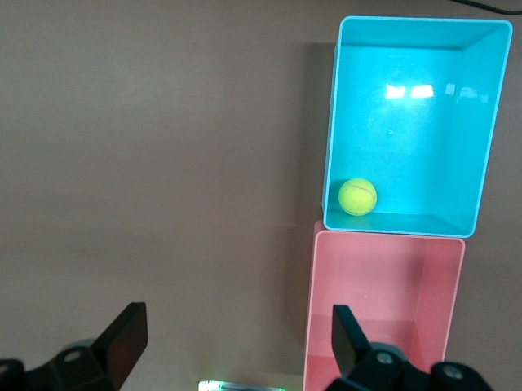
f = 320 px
Tell me which way, left or right, the TCP should go for the ball.
Answer: Right, no doubt.
How far does the hand have to reach forward to get level with the ball?
Answer: About 0.378 m, forward only.
What vertical jog, in the end effector's frame, puts the fingertips in line with the ball?
Answer: 0.019 m up relative to the gripper axis.
